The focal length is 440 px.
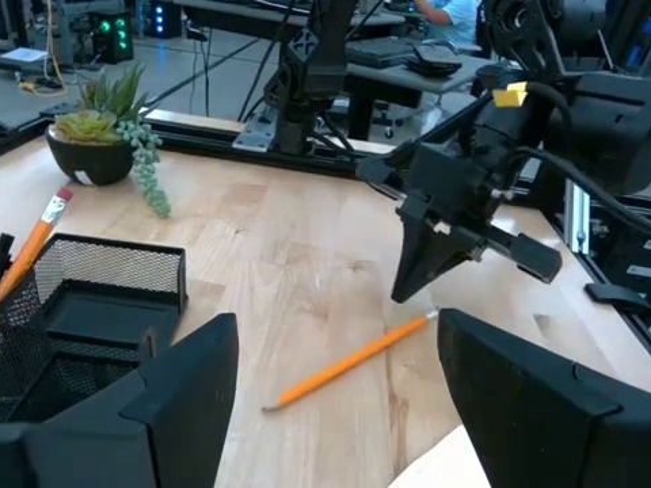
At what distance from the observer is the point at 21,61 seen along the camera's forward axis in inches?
131.17

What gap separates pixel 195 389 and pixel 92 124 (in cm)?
47.7

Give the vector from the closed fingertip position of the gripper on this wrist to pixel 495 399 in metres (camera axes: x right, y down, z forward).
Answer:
(0.029, 0.008, -0.027)

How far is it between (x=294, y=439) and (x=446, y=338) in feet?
0.639

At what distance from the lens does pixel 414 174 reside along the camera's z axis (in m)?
0.337

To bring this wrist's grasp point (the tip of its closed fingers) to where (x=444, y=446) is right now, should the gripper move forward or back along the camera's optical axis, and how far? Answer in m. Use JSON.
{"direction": "forward", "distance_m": 0.168}

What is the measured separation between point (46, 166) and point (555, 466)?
1.968 ft

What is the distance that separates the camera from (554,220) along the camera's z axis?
60.5 cm

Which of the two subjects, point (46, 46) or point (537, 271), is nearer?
point (537, 271)

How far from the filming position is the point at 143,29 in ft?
16.399

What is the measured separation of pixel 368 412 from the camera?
290 mm

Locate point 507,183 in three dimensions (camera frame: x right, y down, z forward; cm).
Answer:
(13.0, -4.3, 32.5)

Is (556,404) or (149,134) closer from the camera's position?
(556,404)

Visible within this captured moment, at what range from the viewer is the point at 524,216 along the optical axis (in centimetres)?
60.0

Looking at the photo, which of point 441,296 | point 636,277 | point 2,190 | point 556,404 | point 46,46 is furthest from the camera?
point 46,46

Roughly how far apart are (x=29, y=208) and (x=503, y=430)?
0.493 m

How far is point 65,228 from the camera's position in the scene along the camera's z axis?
413 millimetres

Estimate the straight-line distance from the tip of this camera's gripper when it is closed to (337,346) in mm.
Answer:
236

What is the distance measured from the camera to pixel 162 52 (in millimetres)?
4841

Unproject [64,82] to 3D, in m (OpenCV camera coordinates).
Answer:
(-2.133, -1.325, 3.428)

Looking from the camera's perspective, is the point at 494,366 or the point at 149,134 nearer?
the point at 494,366

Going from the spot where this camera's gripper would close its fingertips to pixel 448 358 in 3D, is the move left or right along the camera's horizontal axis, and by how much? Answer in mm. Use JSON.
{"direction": "right", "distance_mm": 26}

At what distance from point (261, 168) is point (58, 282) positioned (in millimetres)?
325

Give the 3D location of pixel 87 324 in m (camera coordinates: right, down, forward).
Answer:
(-0.177, 0.060, 0.312)

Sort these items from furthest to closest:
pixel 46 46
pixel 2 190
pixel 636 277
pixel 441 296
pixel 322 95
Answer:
pixel 46 46 > pixel 636 277 > pixel 322 95 > pixel 2 190 > pixel 441 296

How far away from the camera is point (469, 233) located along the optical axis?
0.337 metres

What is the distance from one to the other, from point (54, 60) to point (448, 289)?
410.0 cm
